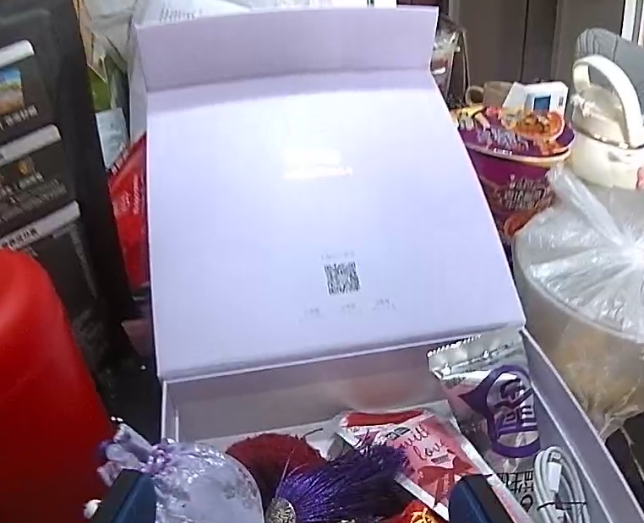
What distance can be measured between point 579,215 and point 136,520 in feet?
1.106

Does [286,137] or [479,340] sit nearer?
[479,340]

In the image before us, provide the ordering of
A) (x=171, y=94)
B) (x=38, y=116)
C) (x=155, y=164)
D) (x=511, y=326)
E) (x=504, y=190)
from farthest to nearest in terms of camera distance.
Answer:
(x=504, y=190), (x=171, y=94), (x=155, y=164), (x=511, y=326), (x=38, y=116)

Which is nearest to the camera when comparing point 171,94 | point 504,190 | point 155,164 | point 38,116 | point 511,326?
point 38,116

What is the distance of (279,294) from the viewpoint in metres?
0.297

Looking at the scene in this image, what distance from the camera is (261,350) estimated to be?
28.1 centimetres

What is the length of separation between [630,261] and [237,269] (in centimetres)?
24.8

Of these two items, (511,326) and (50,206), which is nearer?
(50,206)

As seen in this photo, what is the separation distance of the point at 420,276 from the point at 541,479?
0.139m

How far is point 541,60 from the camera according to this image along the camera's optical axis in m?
2.643

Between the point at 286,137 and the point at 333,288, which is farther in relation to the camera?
the point at 286,137

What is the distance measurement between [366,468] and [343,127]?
9.07 inches

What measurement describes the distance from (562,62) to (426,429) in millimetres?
2420

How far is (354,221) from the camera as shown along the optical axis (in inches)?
12.74

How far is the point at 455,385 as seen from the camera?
271 millimetres

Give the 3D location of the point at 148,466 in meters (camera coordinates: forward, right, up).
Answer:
(0.184, -0.068, -0.079)

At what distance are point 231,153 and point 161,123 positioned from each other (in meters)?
0.060

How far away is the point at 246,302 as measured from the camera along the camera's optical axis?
0.961 feet

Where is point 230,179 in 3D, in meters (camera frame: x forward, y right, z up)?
(0.331, -0.059, 0.054)

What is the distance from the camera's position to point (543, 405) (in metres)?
0.281

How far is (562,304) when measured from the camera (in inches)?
11.24

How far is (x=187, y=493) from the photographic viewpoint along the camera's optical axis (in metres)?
0.180

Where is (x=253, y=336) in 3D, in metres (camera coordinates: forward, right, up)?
(0.284, -0.038, -0.041)
